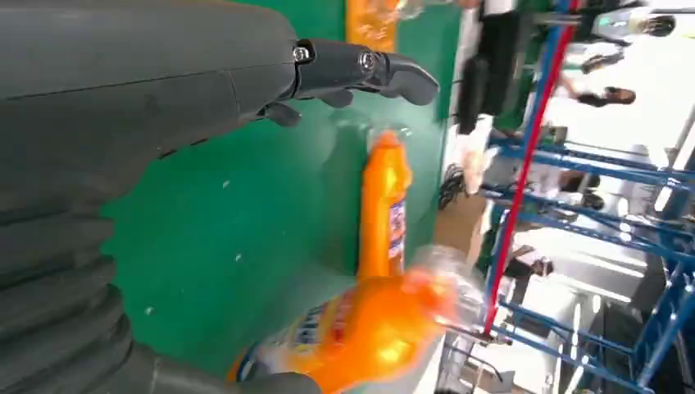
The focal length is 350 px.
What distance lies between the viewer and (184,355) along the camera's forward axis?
12.76 inches

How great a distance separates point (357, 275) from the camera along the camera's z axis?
0.609m

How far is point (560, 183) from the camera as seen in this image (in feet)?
8.137

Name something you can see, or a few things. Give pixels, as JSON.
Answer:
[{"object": "held bottle", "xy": [361, 329]}]

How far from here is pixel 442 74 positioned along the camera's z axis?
73.3cm

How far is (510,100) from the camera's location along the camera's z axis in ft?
3.059

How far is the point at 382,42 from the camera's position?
0.472m
